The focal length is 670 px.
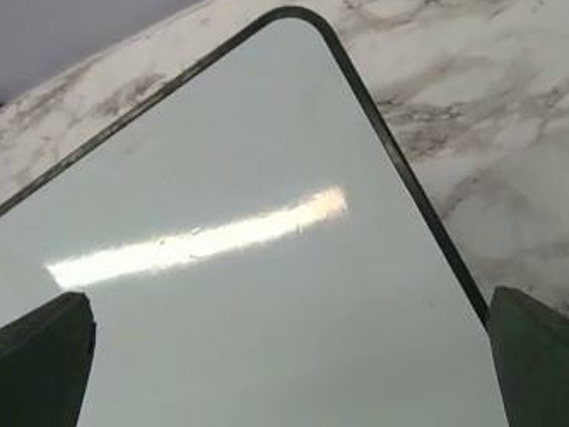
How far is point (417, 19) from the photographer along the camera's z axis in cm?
50.6

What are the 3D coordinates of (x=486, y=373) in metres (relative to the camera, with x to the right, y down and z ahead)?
(0.087, 0.069, 0.284)

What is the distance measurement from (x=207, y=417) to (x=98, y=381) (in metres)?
0.066

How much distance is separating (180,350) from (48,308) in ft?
0.705

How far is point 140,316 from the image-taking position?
0.349 m

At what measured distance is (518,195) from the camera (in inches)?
15.64

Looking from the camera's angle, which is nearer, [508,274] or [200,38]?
[508,274]

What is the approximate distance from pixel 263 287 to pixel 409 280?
0.071 metres

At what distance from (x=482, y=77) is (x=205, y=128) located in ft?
0.701

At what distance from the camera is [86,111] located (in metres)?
0.732

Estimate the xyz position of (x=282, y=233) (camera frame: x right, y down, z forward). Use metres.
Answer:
(-0.001, 0.009, 0.319)

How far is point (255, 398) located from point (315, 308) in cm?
5.5

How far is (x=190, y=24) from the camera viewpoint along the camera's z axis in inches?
26.92

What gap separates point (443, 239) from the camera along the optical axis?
29.1cm

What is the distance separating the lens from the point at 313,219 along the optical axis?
313 mm

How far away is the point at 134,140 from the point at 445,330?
18.2 centimetres

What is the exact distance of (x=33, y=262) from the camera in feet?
1.233

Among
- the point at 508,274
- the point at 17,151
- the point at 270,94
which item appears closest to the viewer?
the point at 270,94

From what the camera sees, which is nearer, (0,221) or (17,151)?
(0,221)

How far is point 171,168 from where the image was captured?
0.341 meters

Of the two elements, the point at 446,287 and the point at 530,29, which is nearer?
the point at 446,287

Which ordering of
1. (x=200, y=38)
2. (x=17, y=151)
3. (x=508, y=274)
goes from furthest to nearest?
(x=17, y=151) → (x=200, y=38) → (x=508, y=274)

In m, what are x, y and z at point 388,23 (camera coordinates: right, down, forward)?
(0.082, -0.149, 0.523)
